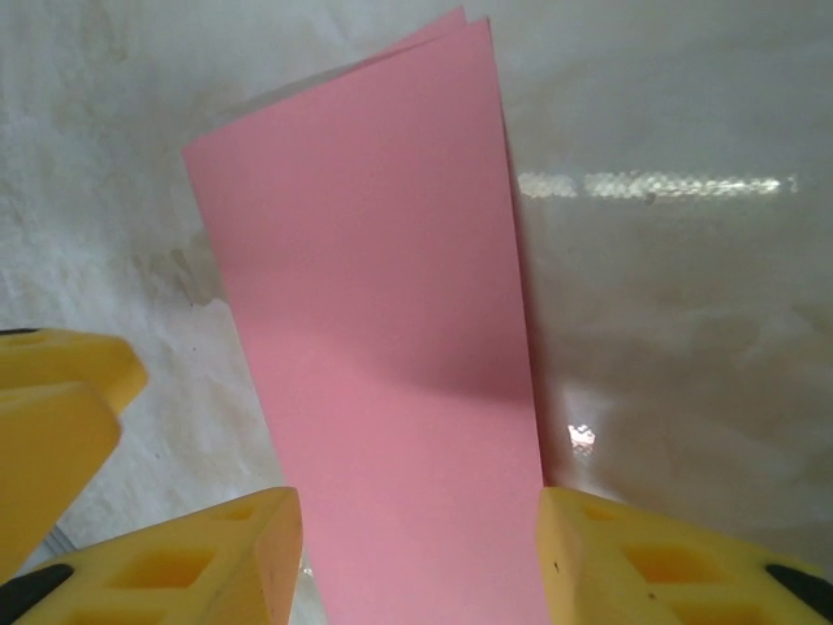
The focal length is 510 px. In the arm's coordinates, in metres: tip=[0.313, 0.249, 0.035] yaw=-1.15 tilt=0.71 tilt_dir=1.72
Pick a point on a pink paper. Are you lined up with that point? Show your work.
Pink paper: at (354, 201)
Going straight down, the gripper lands at: (495, 453)
Offset right in the picture ≈ -0.039 m
Offset up in the picture ≈ 0.053 m
Picture right, in the arm's axes = (cos(yaw), sin(yaw)) = (cos(-1.15), sin(-1.15)) = (0.408, -0.913)
Picture up, in the arm's axes = (-sin(yaw), cos(yaw)) = (0.913, 0.408)
Move = offset right * picture right + offset up * picture up = -0.039 * (0.408, -0.913) + 0.053 * (0.913, 0.408) = (0.032, 0.057) m
Goal = tip + move = (0.313, 0.249) + (0.032, 0.057) = (0.345, 0.306) m
Length of the move = sqrt(0.032^2 + 0.057^2) = 0.065 m
Lined up (within 0.02 m)? 0.065 >= 0.02, so no
